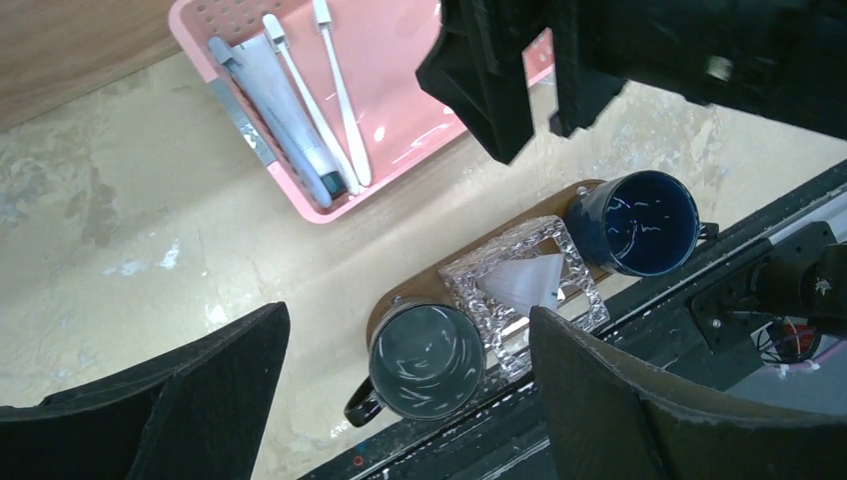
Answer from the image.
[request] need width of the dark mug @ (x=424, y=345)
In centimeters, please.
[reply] 9 cm
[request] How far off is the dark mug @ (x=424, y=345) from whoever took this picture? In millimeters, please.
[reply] 372 mm
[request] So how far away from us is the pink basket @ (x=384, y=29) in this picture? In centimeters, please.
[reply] 44 cm
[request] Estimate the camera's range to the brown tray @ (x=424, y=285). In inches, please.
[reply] 16 in
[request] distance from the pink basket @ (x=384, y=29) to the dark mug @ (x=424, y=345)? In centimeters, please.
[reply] 32 cm
